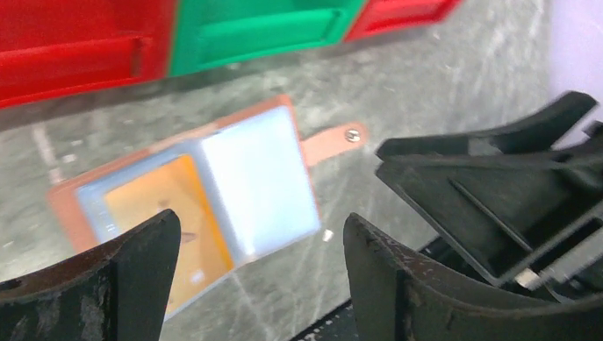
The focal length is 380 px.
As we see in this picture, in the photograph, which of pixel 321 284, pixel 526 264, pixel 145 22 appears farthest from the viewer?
pixel 321 284

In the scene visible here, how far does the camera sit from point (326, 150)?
0.30 meters

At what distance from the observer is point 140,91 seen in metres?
0.21

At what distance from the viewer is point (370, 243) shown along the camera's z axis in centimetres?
11.0

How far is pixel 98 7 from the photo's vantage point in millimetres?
188

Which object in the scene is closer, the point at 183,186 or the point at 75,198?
the point at 75,198

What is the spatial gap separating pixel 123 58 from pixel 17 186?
0.09 meters

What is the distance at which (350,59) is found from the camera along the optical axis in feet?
1.00

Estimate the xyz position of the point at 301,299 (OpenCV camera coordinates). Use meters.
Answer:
(0.000, 0.107, 0.314)

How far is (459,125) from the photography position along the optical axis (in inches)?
16.59

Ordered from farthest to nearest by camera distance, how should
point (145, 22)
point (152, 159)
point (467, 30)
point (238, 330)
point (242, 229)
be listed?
point (467, 30)
point (238, 330)
point (242, 229)
point (152, 159)
point (145, 22)

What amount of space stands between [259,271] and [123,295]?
197 millimetres

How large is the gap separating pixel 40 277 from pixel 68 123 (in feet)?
0.45

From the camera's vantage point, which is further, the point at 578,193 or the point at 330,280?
the point at 330,280

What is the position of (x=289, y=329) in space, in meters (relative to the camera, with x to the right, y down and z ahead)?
(-0.011, 0.131, 0.311)

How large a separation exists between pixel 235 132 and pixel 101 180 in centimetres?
8.2

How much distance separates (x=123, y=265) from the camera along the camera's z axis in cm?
9.0

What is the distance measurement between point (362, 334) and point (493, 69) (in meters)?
0.42

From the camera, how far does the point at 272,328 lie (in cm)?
29.9

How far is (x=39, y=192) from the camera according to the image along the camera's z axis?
0.608ft

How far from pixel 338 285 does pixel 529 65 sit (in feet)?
1.26

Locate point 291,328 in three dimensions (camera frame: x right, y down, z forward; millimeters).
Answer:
(-8, 131, 313)
